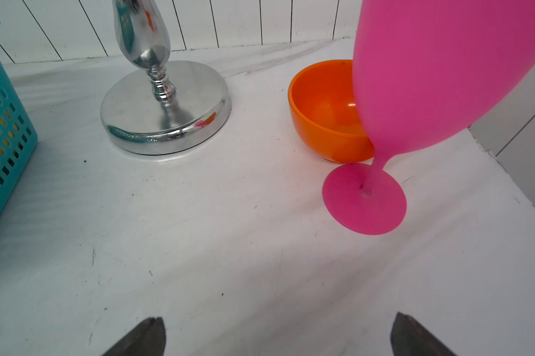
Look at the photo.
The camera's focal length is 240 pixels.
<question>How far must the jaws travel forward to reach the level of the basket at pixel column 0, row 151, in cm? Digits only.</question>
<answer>14.5</answer>
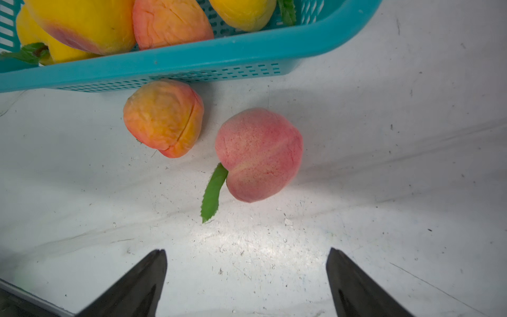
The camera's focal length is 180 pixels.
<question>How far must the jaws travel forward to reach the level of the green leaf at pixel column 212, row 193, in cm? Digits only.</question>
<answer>4.7</answer>
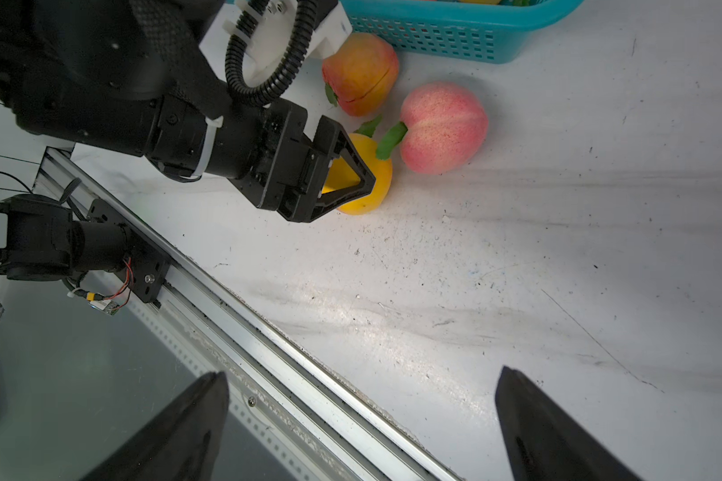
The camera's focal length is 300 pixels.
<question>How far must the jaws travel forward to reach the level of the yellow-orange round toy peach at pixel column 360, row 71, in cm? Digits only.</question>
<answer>23.6</answer>
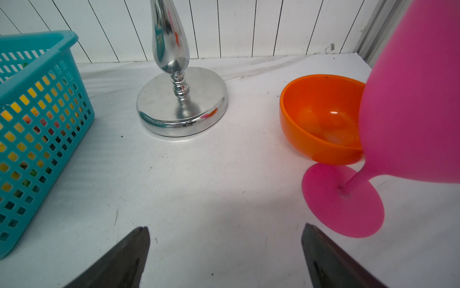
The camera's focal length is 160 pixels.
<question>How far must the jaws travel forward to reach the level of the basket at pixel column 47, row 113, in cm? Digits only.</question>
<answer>11.0</answer>
